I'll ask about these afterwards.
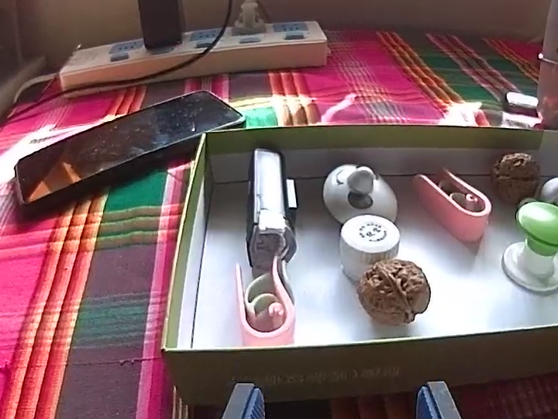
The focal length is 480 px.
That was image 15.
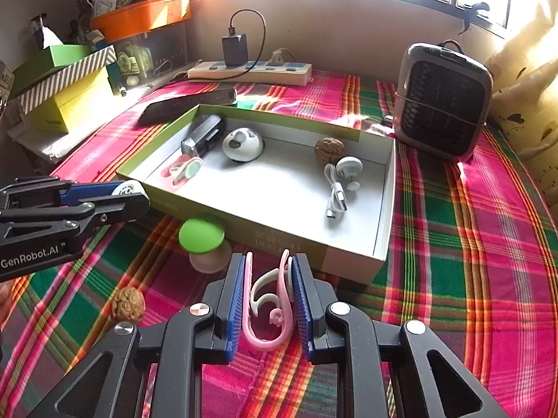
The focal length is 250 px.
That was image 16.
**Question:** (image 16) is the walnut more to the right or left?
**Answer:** left

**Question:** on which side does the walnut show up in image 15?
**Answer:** right

